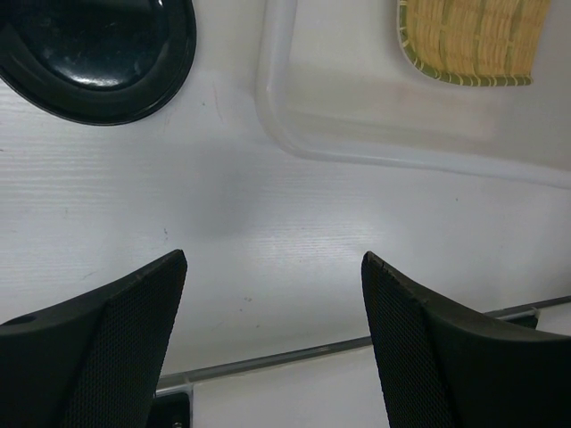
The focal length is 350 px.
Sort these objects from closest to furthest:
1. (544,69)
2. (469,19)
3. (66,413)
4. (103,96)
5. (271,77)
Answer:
(66,413), (271,77), (103,96), (469,19), (544,69)

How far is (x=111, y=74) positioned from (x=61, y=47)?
0.123 ft

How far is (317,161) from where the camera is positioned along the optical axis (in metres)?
0.378

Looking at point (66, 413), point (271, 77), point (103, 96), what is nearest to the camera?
point (66, 413)

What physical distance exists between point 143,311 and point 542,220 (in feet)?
2.142

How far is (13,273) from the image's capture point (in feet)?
0.986

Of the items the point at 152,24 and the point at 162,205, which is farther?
the point at 162,205

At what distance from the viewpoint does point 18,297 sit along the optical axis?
30.7 centimetres

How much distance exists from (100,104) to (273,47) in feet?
0.527

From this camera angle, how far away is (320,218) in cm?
40.2

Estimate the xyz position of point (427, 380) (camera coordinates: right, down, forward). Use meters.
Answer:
(0.032, 0.037, 0.079)

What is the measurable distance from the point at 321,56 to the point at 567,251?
23.12 inches

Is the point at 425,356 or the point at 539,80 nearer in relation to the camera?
the point at 425,356

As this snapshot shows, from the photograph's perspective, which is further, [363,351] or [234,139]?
[363,351]

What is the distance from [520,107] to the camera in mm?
470

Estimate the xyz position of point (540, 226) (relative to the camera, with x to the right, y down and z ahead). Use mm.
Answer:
(417, 14, 567)

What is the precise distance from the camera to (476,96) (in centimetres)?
43.1

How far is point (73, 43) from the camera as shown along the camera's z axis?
10.42 inches

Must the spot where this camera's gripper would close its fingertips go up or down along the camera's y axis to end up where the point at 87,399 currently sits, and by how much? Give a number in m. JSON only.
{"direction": "down", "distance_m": 0.024}

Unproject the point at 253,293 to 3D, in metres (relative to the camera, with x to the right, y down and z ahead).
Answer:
(-0.036, 0.087, 0.398)

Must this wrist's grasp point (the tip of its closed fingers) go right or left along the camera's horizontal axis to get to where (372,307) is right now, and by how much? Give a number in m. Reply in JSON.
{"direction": "right", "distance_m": 0.039}

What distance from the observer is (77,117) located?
0.901 ft

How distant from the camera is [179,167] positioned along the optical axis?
32.6 cm

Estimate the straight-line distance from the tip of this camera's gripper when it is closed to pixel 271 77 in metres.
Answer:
0.115

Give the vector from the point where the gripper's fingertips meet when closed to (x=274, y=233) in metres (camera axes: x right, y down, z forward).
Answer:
(-0.006, 0.001, 0.235)

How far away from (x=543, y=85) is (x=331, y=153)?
1.377 ft

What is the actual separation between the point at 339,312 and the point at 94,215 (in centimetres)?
30.8
